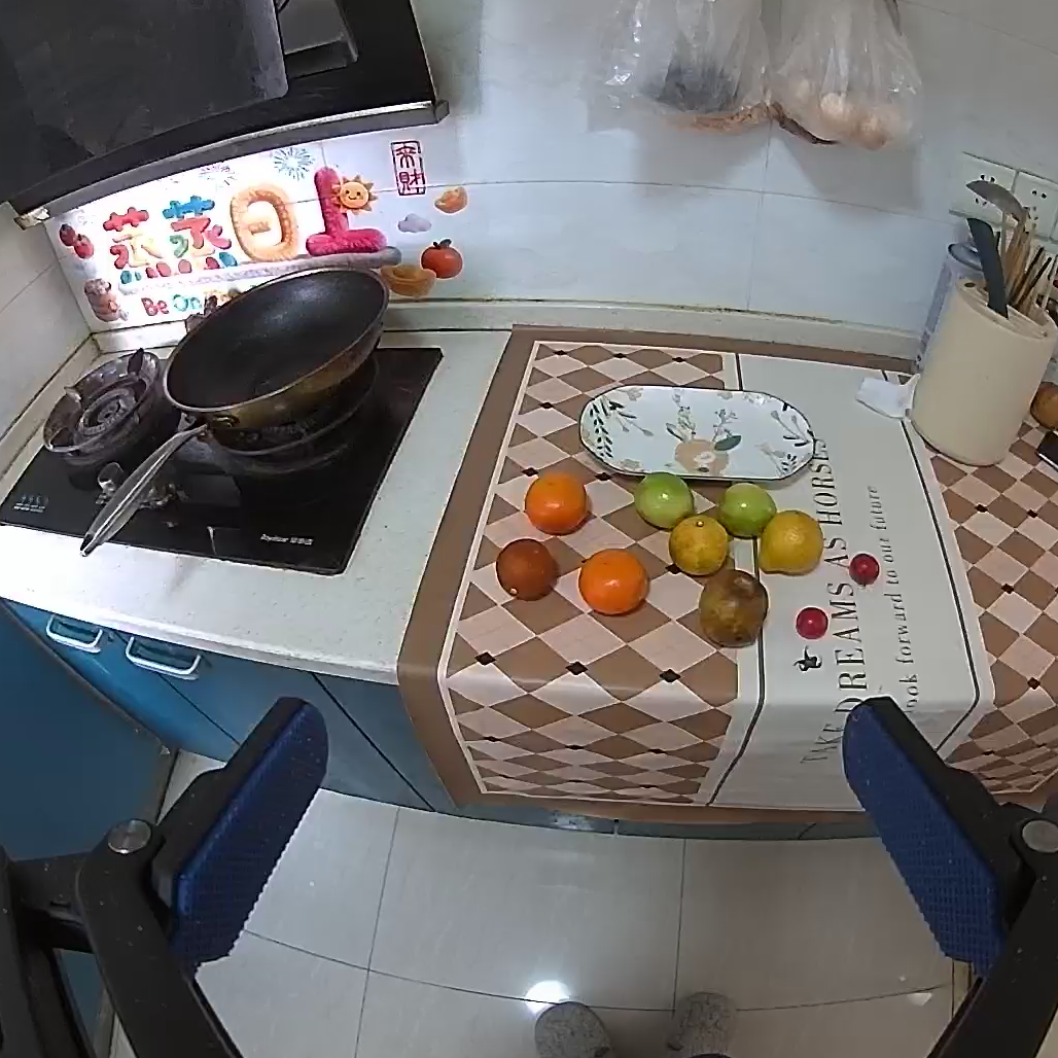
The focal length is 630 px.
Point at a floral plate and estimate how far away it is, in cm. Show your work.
Position in the image: (637, 428)
Opposite edges: (579, 426), (814, 440)
Size in pixels = sqrt((814 - 579)^2 + (440 - 426)^2) = 235 px
True size: about 27.9 cm
Depth = focal length * true size / size in pixels = 630 * 27.9 / 235 = 74.8 cm
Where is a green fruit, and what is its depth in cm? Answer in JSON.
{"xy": [660, 498], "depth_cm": 62.1}
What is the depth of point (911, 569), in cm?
60.7
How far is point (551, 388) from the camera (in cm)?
81.3
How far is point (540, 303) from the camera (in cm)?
88.6
